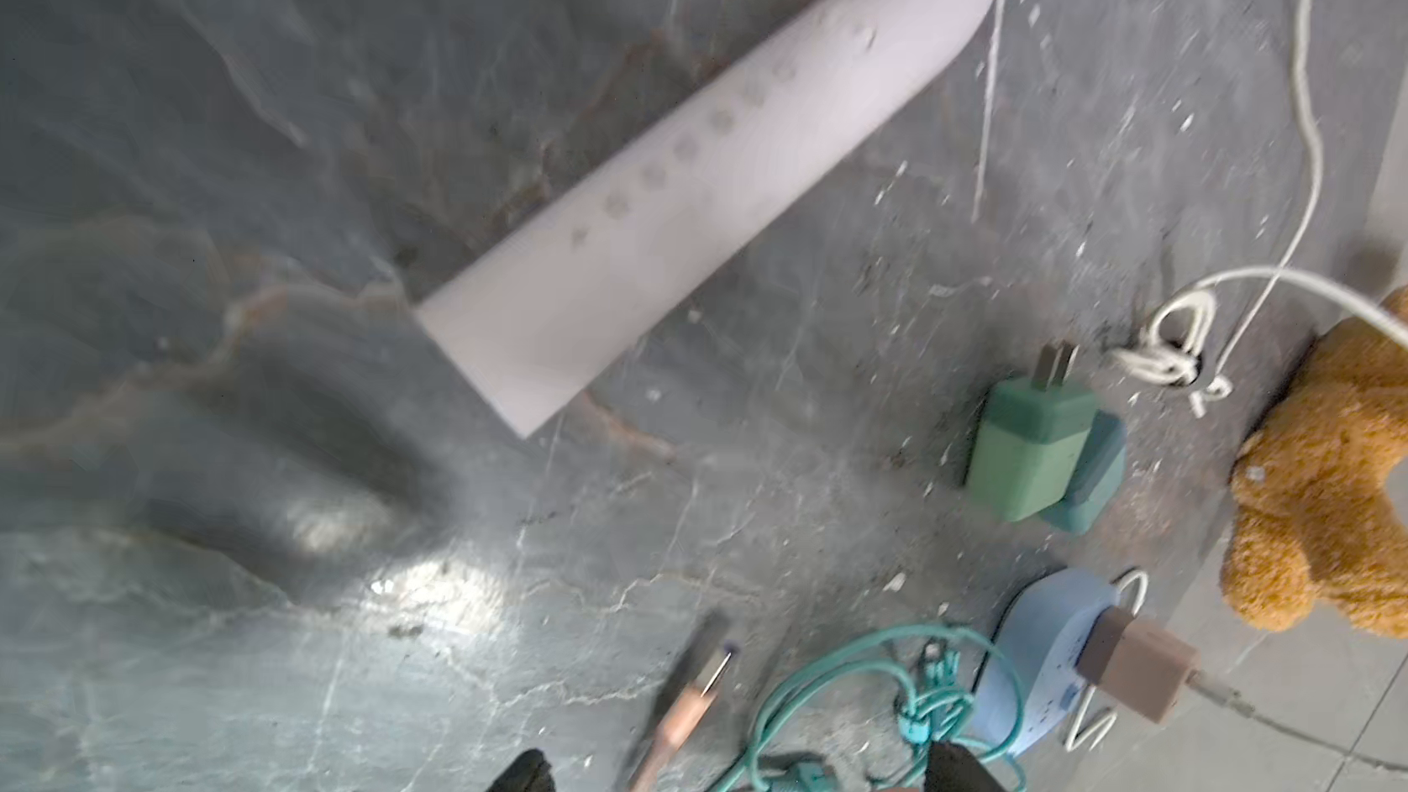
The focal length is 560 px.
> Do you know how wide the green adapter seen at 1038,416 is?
roughly 1.6 in
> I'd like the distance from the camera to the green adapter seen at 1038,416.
roughly 7.9 in
